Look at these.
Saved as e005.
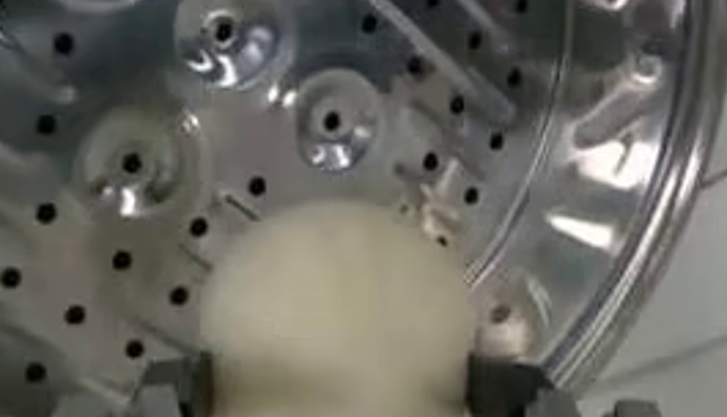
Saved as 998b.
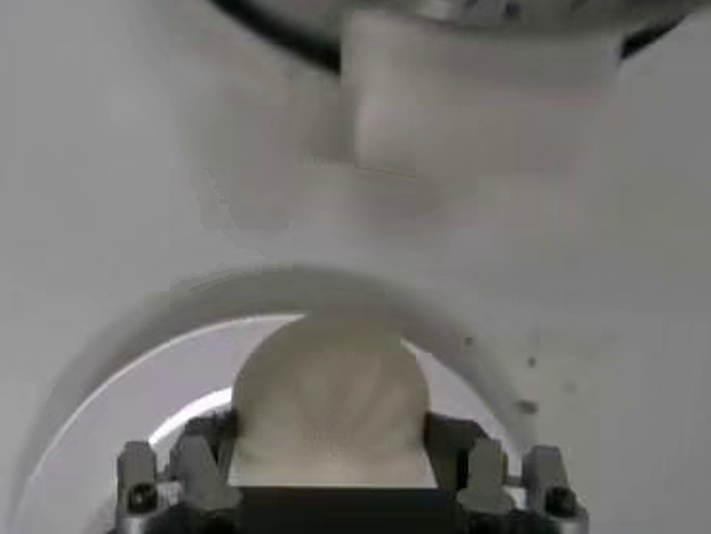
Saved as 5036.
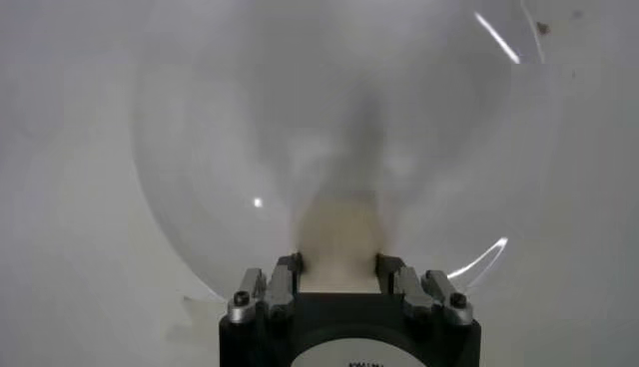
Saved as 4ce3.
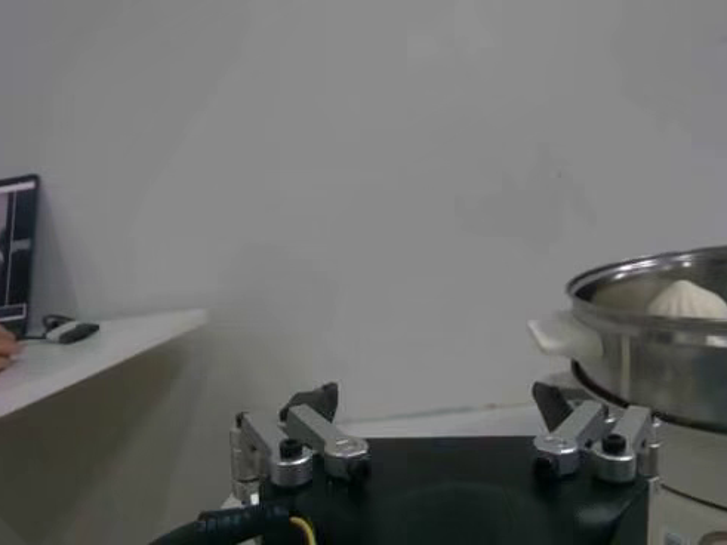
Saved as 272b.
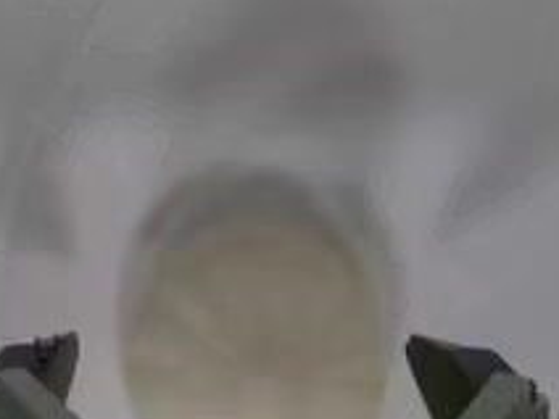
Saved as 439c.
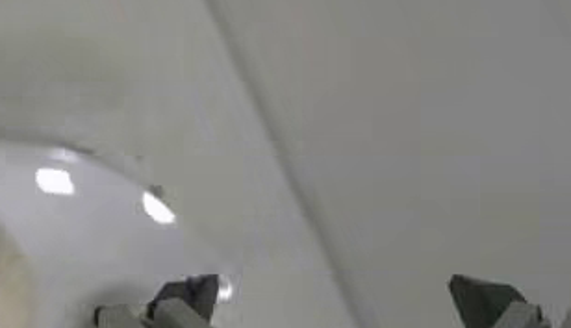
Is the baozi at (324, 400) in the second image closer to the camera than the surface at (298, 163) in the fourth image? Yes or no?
yes
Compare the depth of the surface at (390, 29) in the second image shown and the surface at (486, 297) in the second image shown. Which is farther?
surface at (486, 297) in the second image shown
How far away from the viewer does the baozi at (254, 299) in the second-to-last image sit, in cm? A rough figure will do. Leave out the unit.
27
